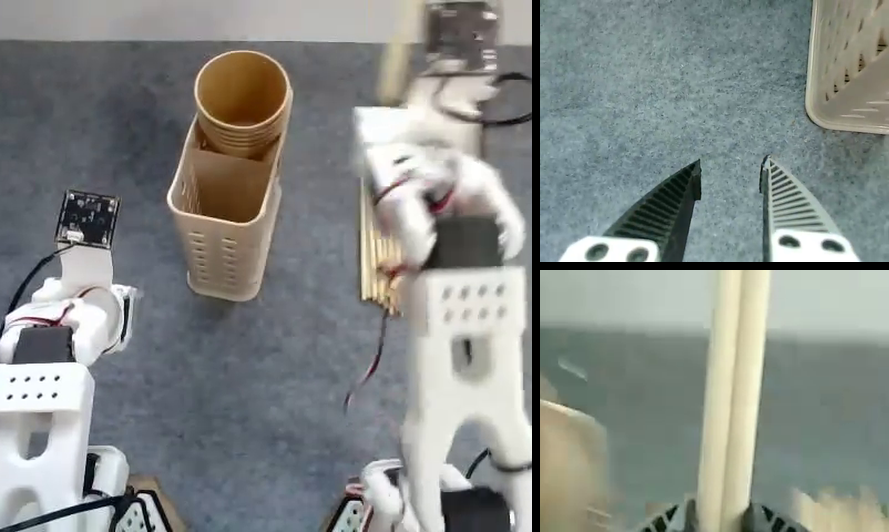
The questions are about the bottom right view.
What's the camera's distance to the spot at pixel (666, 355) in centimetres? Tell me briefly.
I'd estimate 45.3 cm.
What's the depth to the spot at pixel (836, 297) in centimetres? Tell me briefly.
43.1 cm or so.
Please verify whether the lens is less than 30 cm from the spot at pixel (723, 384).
yes
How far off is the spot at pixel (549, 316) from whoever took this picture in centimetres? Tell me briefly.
Its depth is about 47.4 cm.
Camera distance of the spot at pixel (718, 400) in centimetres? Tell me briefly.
12.6 cm or so.
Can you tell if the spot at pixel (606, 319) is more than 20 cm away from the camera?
yes
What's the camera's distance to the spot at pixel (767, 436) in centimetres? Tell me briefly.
Looks like 40.2 cm.
